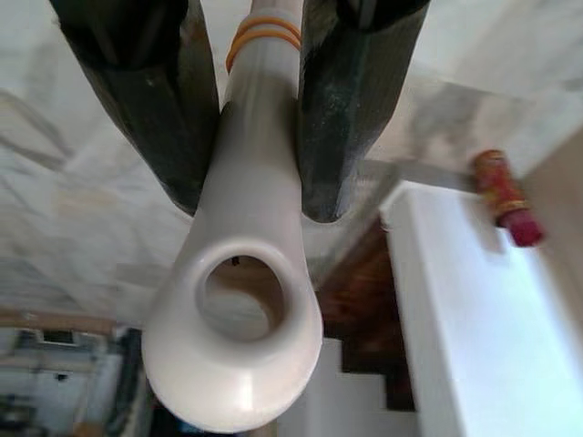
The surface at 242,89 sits 0.089 metres from the camera.
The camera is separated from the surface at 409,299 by 0.975 metres.
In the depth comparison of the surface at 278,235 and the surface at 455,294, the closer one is the surface at 278,235.
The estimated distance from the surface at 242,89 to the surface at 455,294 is 0.968 metres.
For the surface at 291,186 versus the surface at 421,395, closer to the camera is the surface at 291,186.
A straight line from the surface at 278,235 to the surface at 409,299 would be 0.987 metres long.
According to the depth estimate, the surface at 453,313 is 0.901 metres from the camera.
